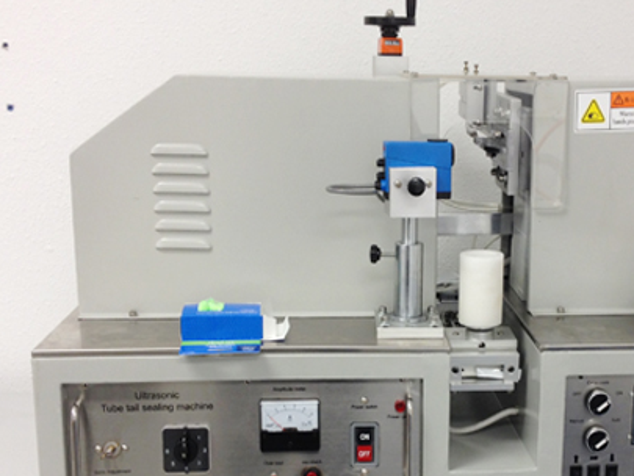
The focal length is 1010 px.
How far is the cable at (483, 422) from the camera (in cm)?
123.2
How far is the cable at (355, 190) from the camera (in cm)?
111.3
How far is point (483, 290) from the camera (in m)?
1.125
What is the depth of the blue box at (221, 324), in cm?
111.0
